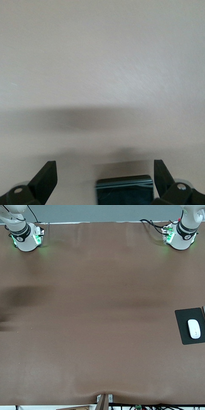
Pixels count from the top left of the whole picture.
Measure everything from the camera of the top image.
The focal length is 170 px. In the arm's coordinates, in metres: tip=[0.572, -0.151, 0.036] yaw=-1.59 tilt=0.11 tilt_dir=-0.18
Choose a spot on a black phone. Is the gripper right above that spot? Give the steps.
Black phone: pixel (124, 190)
Going straight down, the gripper lands at: (106, 152)
Offset right in the picture ≈ 0.021 m
Offset up in the picture ≈ -0.042 m
Picture right, in the arm's axes = (cos(yaw), sin(yaw)) = (cos(-1.59), sin(-1.59)) = (-0.019, -1.000)
Picture up, in the arm's axes = (-sin(yaw), cos(yaw)) = (1.000, -0.019)
Move = offset right · picture right + offset up · picture up = 0.021 · (-0.019, -1.000) + (-0.042) · (1.000, -0.019) = (-0.042, -0.020) m
Goal = tip + move = (0.572, -0.151) + (-0.042, -0.020) = (0.530, -0.171) m
Length of the move = √((-0.042)² + (-0.020)²) = 0.047 m
Lined up (within 0.02 m)? 0.047 ≥ 0.02, so no
